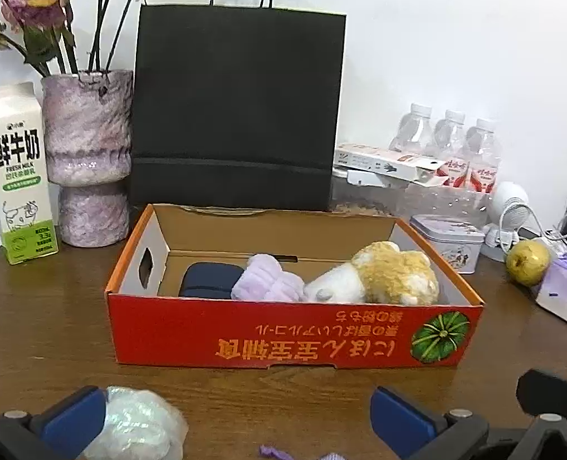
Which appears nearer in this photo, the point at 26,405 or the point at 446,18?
the point at 26,405

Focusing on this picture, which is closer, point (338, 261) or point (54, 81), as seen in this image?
point (54, 81)

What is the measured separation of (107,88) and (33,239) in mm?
219

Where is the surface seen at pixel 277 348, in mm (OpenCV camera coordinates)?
(-4, 97, 332)

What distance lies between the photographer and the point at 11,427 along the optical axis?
2.84 inches

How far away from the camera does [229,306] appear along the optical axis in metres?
0.308

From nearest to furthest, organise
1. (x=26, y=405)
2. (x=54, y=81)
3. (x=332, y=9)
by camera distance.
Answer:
(x=26, y=405)
(x=54, y=81)
(x=332, y=9)

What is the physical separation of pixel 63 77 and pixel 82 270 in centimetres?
24.4

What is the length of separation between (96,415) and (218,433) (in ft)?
0.594

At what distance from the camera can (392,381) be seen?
343 millimetres

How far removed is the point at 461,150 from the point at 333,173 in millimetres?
245

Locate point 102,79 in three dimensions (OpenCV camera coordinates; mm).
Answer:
(-213, -192, 452)

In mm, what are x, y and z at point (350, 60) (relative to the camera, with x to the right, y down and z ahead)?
(106, -260, 593)

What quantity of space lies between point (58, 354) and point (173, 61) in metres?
0.357

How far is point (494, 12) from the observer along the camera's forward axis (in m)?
0.575

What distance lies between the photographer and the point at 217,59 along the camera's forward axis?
473 millimetres

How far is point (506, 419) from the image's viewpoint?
305 mm

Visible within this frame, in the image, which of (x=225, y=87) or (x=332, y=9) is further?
(x=332, y=9)

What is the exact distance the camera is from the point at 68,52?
0.425m

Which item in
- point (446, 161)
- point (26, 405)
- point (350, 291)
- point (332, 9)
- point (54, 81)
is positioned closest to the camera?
point (26, 405)

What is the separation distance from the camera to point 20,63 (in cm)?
52.3

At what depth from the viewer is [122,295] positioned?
0.979 ft

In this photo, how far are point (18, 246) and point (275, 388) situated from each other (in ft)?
1.267
